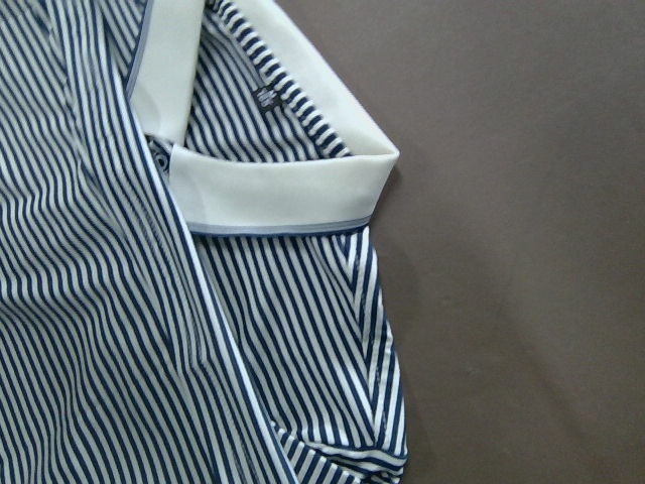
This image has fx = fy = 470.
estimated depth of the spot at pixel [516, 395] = 22 cm.
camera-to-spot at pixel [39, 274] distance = 28 cm.
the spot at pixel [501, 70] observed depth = 24 cm.
